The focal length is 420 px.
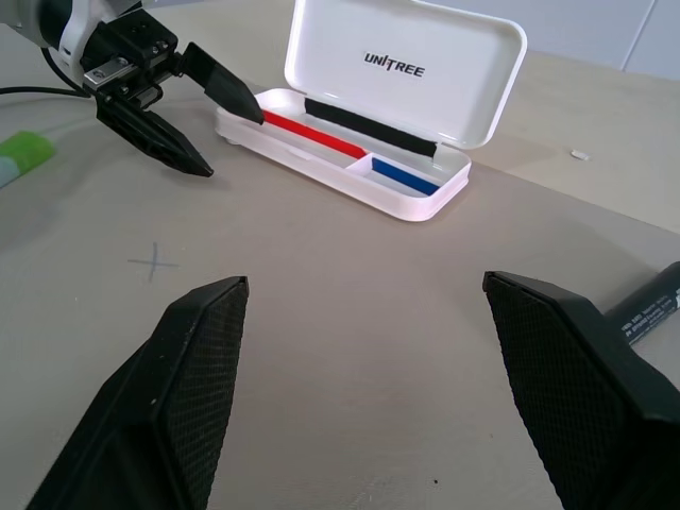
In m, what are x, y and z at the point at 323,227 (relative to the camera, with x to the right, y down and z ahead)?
(-0.006, -0.016, 0.269)

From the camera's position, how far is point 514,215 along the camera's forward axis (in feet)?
0.956

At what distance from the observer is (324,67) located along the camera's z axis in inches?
14.28

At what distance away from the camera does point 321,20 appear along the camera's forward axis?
34.7cm

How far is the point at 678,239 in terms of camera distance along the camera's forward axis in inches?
10.80

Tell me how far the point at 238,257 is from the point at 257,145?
0.410 feet

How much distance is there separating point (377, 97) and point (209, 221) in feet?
0.580

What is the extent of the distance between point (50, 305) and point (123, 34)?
0.178 meters

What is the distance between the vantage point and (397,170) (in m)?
0.318

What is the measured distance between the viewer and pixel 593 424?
0.062m

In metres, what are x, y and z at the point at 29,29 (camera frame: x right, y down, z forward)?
(-0.195, -0.143, 0.268)

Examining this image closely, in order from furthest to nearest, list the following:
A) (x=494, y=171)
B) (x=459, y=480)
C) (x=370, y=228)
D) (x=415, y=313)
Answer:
(x=494, y=171) → (x=370, y=228) → (x=415, y=313) → (x=459, y=480)

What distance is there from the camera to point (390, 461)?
0.155 metres

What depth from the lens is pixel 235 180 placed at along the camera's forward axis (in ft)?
1.009

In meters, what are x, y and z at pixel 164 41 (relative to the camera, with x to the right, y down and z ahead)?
(-0.116, -0.145, 0.287)

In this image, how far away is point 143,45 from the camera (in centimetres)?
27.5

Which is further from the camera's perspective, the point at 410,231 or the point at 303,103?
the point at 303,103

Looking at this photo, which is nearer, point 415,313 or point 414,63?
point 415,313

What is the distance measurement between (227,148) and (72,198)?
0.394ft

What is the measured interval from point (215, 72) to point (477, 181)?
0.215 m

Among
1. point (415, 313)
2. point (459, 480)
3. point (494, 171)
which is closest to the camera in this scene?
point (459, 480)

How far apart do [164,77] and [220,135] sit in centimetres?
6.8
